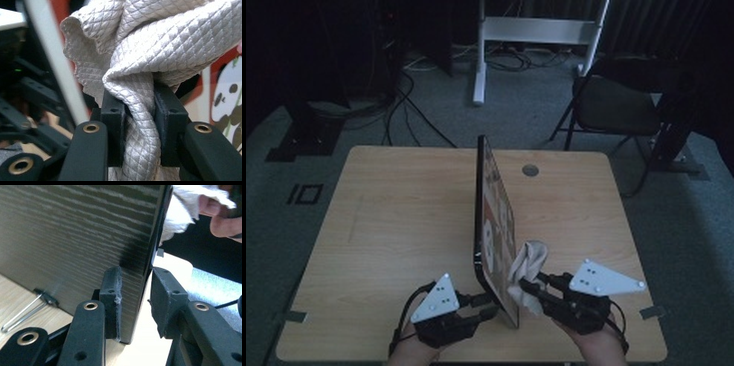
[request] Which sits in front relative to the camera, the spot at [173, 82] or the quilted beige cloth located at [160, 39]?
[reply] The quilted beige cloth located at [160, 39], I think.
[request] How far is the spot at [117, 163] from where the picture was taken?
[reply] It's roughly 7.8 cm from the lens.
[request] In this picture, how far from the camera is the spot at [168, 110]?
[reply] Around 7.6 cm.
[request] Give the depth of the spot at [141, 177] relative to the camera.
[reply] Estimated at 7.8 cm.
